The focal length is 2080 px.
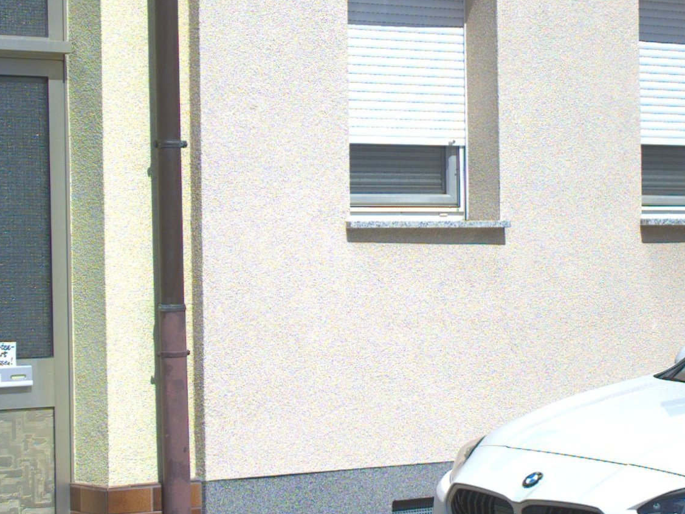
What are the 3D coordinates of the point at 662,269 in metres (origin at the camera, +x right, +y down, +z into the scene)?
(1.53, 0.06, 9.97)

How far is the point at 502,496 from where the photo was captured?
7.53m

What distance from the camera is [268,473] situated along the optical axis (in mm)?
8711

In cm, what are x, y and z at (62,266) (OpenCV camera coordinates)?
(-115, 4, 854)

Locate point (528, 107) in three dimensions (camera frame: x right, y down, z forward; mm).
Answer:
(844, -675, 9495)

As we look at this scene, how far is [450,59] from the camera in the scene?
9.61 m

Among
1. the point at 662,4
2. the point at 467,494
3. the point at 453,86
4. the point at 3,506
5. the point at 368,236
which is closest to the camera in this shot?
the point at 467,494

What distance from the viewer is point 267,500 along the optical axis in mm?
8687

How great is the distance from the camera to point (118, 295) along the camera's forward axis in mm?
8441

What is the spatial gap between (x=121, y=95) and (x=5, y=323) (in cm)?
103

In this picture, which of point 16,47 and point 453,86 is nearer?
point 16,47

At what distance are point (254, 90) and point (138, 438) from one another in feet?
4.98

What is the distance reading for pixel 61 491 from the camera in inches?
338

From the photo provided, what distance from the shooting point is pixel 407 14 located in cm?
947

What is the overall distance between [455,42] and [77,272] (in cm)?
216

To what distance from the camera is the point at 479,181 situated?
31.7ft

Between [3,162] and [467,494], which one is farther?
[3,162]

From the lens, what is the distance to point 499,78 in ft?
31.3

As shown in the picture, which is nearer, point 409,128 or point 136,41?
point 136,41

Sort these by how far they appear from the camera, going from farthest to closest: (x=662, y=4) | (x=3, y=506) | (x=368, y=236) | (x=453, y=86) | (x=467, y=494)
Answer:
1. (x=662, y=4)
2. (x=453, y=86)
3. (x=368, y=236)
4. (x=3, y=506)
5. (x=467, y=494)

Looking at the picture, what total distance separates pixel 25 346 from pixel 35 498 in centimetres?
79

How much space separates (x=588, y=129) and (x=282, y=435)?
2.15 m

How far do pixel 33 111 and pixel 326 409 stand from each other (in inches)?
69.3
